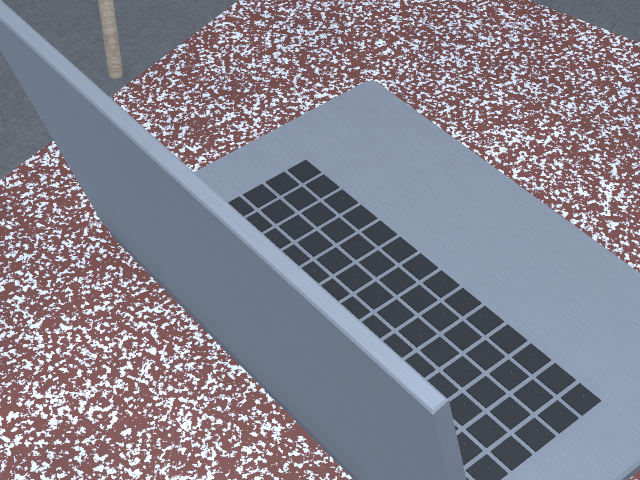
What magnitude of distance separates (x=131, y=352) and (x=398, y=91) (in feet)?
0.992

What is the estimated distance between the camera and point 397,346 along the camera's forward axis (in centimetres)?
70.5

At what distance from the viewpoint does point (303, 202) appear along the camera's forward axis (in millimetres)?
789

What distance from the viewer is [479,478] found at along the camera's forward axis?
2.108 feet

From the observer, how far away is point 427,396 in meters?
0.430

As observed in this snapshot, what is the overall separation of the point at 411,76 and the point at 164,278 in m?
0.284

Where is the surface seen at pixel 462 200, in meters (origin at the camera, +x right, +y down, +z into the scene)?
(0.094, -0.026, 0.793)

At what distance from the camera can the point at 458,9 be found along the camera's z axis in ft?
3.167

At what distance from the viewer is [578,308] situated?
72.9 cm

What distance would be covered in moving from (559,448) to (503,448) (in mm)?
31

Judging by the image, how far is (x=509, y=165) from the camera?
83.6cm

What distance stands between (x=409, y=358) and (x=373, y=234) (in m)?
0.103

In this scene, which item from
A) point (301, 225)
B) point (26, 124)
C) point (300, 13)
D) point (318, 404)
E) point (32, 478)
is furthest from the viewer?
point (26, 124)

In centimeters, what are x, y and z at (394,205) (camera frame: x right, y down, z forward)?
(4.9, -2.3, 78.9)

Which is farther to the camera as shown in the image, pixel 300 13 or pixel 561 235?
pixel 300 13

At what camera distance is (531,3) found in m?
0.972

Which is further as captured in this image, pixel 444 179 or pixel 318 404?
pixel 444 179

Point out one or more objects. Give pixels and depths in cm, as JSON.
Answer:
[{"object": "laptop", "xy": [393, 261], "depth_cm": 75.4}]
